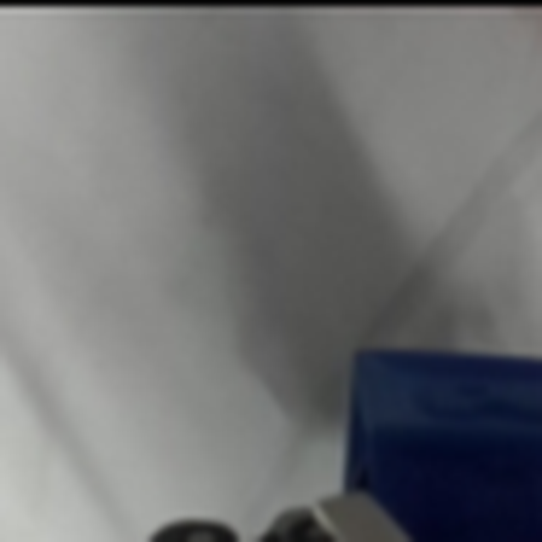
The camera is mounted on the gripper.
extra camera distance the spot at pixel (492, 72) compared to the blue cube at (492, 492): 10.2 centimetres
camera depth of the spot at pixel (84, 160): 23.1 centimetres
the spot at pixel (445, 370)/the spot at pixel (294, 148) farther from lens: The spot at pixel (294, 148)
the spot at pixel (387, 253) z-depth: 22.6 centimetres
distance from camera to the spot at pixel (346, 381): 23.0 centimetres
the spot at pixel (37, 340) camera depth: 23.7 centimetres
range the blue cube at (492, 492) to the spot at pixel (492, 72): 14.4 centimetres
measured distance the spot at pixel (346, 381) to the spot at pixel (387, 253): 4.4 centimetres
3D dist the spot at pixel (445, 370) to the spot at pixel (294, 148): 10.1 centimetres
